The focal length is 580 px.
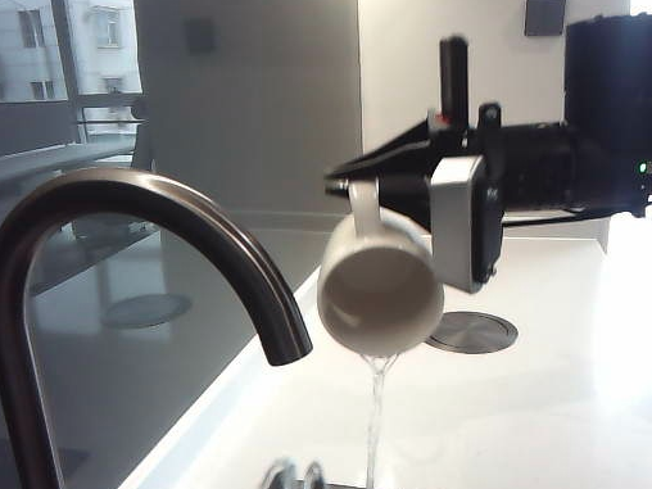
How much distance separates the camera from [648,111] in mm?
359

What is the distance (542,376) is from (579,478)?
22.7 centimetres

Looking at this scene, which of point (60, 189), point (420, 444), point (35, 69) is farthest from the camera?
point (420, 444)

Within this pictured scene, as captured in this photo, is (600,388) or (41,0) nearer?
(41,0)

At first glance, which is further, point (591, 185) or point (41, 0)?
point (41, 0)

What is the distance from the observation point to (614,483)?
615mm

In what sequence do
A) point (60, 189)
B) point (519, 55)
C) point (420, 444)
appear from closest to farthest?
point (60, 189) < point (420, 444) < point (519, 55)

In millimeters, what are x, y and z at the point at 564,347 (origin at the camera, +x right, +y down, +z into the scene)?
(386, 167, 928)

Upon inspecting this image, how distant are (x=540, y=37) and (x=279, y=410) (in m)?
1.106

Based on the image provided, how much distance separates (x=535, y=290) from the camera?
117.3 cm

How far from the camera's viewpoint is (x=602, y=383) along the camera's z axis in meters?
0.812

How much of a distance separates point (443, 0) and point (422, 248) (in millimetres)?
1208

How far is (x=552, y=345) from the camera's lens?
0.936 metres

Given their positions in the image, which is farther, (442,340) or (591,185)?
(442,340)

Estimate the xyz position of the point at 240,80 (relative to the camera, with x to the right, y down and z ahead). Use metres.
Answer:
(-0.126, -0.243, 0.874)

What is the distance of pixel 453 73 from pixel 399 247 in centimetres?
11.6

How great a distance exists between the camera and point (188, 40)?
73.9 centimetres

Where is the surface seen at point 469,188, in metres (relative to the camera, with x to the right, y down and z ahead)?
(0.075, -0.030, 0.303)

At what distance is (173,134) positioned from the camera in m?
0.710

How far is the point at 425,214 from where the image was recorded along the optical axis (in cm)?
39.6

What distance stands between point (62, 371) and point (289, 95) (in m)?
0.672

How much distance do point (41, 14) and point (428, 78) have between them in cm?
111.1

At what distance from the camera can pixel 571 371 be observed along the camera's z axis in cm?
85.2
